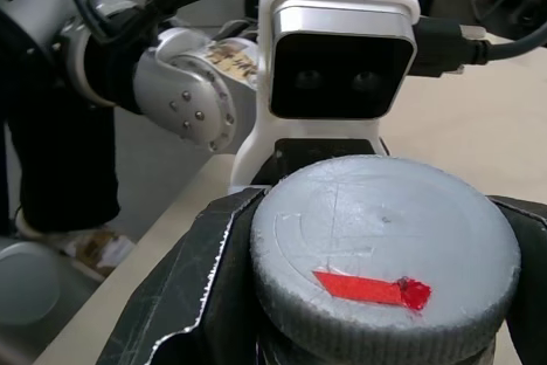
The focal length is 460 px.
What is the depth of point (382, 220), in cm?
8.3
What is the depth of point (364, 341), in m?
0.07
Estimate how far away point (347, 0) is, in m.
0.13
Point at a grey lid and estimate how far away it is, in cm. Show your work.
Location: (374, 217)
Opposite edges: (253, 256), (518, 270)
Size in the image = sqrt((518 - 253)^2 + (270 - 256)^2) = 265 px
Actual size ≈ 4.4 cm
Distance = focal length * actual size / size in the image = 460 * 4.4 / 265 = 7.6 cm
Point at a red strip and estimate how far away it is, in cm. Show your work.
Location: (408, 293)
Opposite edges: (317, 278), (428, 297)
Size in the image = sqrt((428 - 317)^2 + (297 - 278)^2) = 113 px
Actual size ≈ 1.7 cm
Distance = focal length * actual size / size in the image = 460 * 1.7 / 113 = 6.9 cm
